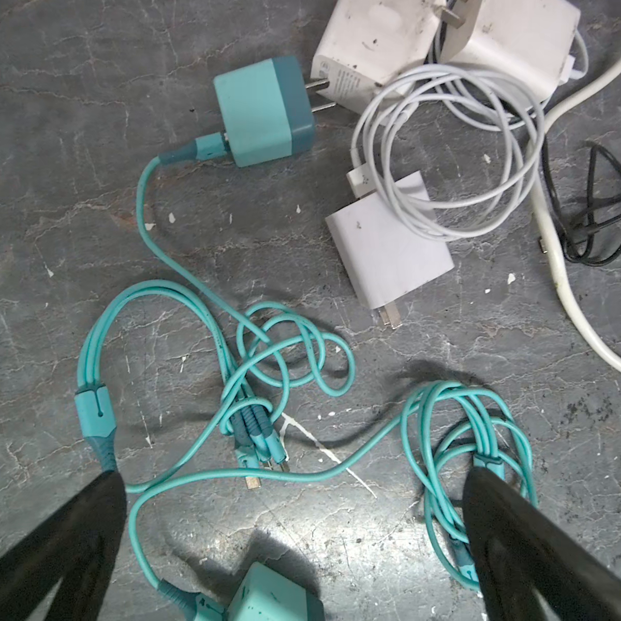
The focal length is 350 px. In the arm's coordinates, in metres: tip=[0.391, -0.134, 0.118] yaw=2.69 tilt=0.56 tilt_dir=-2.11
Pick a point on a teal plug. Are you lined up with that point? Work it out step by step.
Teal plug: pixel (262, 115)
Where the gripper would land: (285, 408)
Gap right in the image ≈ -0.013 m
Gap up in the image ≈ 0.145 m
Image right, in the arm's axes = (cos(yaw), sin(yaw)) = (cos(2.69), sin(2.69)) = (-0.900, 0.436)
Image up, in the arm's axes = (-sin(yaw), cos(yaw)) = (-0.436, -0.900)
Move = gap right * image right + gap up * image up = -0.013 * (-0.900, 0.436) + 0.145 * (-0.436, -0.900) = (-0.052, -0.136) m
New position = tip + move = (0.391, -0.134) + (-0.052, -0.136) = (0.339, -0.270) m
Distance to move = sqrt((-0.052)^2 + (-0.136)^2) = 0.146 m
Lined up (within 0.02 m)? 0.146 >= 0.02, so no
